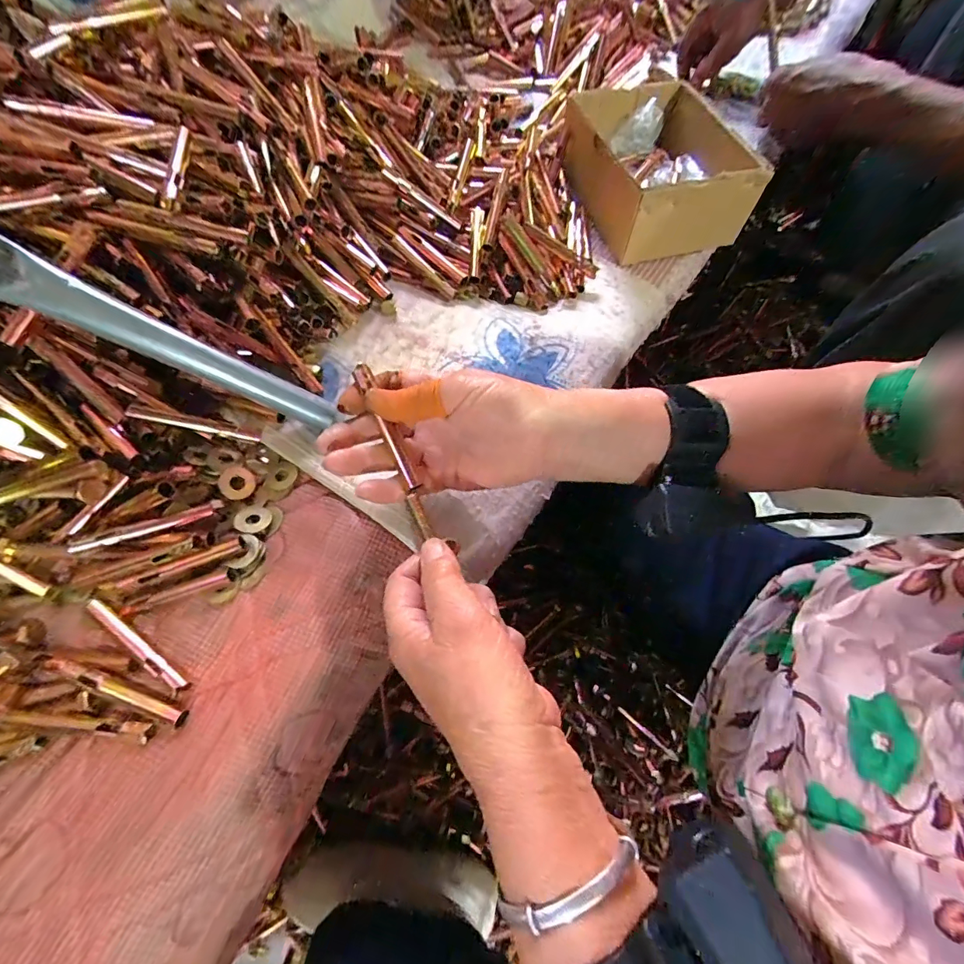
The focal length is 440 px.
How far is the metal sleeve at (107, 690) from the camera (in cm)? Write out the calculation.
Endpoints: (47, 659), (183, 720)
Actual span ~ 9.0 cm
Span in pixels = sqrt((183 - 47)**2 + (720 - 659)**2) = 149 px
Depth = focal length * actual span / span in pixels = 440 * 9.0 / 149 = 26.6 cm
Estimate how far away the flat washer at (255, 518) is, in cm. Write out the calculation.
Endpoints: (232, 520), (272, 520)
Actual span ~ 2.9 cm
Span in pixels = 272 - 232 = 40 px
Depth = focal length * actual span / span in pixels = 440 * 2.9 / 40 = 31.9 cm
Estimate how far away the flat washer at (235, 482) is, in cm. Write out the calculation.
Endpoints: (223, 471), (251, 494)
Actual span ~ 2.9 cm
Span in pixels = sqrt((251 - 223)**2 + (494 - 471)**2) = 36 px
Depth = focal length * actual span / span in pixels = 440 * 2.9 / 36 = 35.4 cm
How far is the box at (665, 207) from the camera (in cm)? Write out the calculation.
Endpoints: (564, 169), (772, 169)
Actual span ~ 22.0 cm
Span in pixels = 772 - 564 = 208 px
Depth = focal length * actual span / span in pixels = 440 * 22.0 / 208 = 46.5 cm
